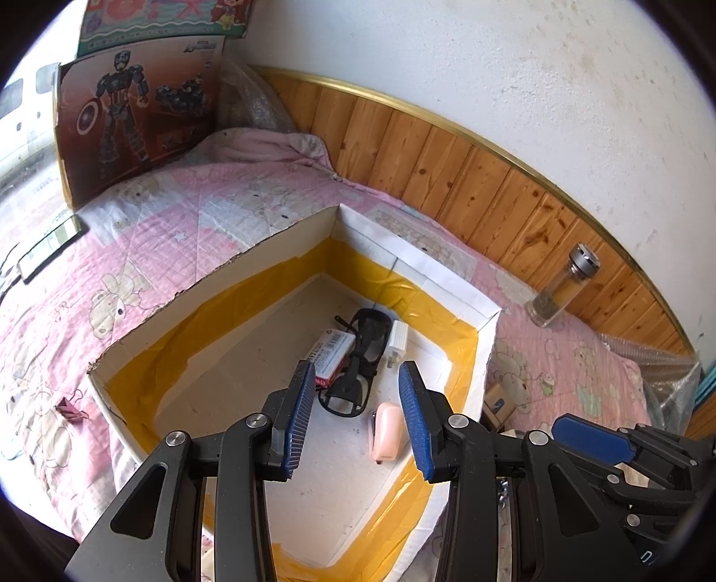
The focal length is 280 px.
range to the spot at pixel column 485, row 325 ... 28.6 cm
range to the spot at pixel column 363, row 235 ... 31.2 cm
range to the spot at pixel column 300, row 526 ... 18.1 cm
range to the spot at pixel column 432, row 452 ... 6.8 cm
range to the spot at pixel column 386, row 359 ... 32.6 cm
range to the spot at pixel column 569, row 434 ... 10.8 cm
